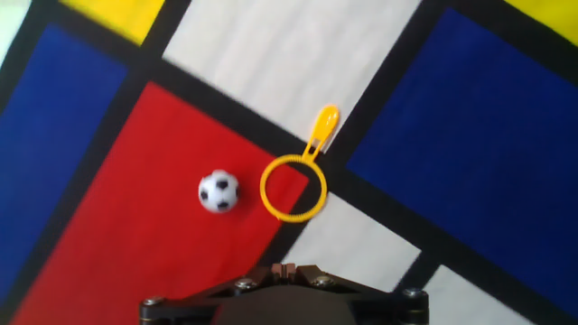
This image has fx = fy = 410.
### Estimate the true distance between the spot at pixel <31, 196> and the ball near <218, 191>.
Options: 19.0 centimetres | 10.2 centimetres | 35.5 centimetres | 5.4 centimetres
19.0 centimetres

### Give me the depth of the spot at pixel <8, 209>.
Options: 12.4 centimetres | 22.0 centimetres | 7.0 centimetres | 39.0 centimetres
39.0 centimetres

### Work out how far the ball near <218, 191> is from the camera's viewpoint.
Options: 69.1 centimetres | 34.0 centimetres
34.0 centimetres

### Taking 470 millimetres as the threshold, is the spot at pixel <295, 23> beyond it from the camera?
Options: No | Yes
No

